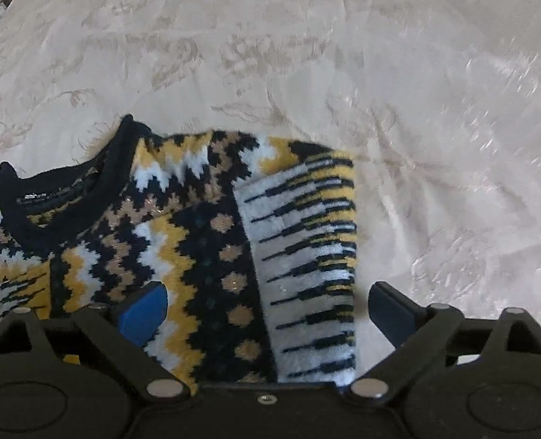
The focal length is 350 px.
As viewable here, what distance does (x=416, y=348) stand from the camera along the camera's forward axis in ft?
0.229

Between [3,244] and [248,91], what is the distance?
0.231 m

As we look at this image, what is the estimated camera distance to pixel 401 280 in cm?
13.8

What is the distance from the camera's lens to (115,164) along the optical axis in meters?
0.210

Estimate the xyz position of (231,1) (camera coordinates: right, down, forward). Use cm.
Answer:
(-3.9, -21.6, 29.3)

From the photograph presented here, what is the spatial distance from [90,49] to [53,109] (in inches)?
4.01

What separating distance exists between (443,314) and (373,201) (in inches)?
3.12

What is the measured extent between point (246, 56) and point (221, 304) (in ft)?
0.592

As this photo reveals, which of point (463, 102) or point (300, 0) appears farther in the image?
point (300, 0)

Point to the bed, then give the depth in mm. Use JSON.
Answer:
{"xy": [405, 65], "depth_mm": 190}

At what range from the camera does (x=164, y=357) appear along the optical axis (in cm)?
15.1

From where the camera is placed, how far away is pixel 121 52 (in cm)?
30.7

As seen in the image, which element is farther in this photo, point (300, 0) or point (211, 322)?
point (300, 0)

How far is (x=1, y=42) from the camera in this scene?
1.879 feet

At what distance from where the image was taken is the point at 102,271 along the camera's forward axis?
18.4 centimetres

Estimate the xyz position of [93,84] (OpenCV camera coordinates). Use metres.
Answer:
(-0.176, -0.133, 0.293)

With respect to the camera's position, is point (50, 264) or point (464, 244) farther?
point (50, 264)

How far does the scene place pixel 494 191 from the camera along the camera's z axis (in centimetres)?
14.0
